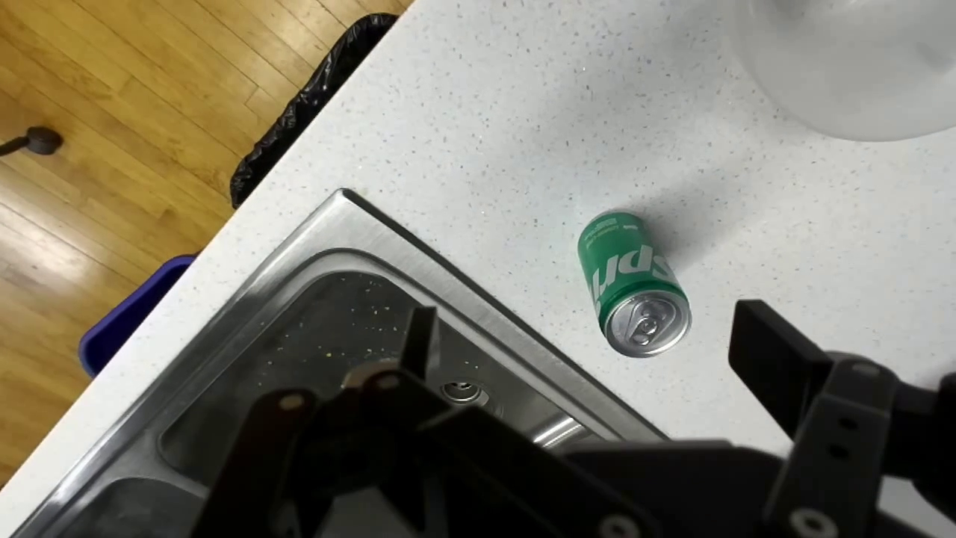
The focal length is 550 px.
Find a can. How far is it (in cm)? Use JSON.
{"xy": [642, 307], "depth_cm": 34.7}
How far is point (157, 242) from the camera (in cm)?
155.3
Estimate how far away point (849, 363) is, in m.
0.122
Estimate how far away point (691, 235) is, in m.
0.426
